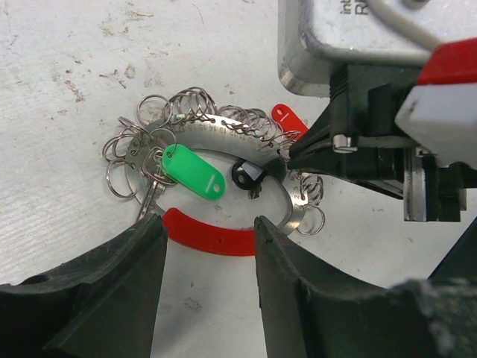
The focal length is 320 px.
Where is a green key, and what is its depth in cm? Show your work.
Pixel: (188, 169)
Opposite edges: (163, 151), (222, 194)
Span in pixels = √((222 − 163)² + (194 − 151)²) = 73 px
Physical span ≈ 4.9 cm
Depth = focal length × physical span ÷ span in pixels = 320 × 4.9 ÷ 73 = 21.5 cm
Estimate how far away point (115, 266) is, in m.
0.084
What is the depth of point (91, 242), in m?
0.176
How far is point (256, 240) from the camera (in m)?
0.136
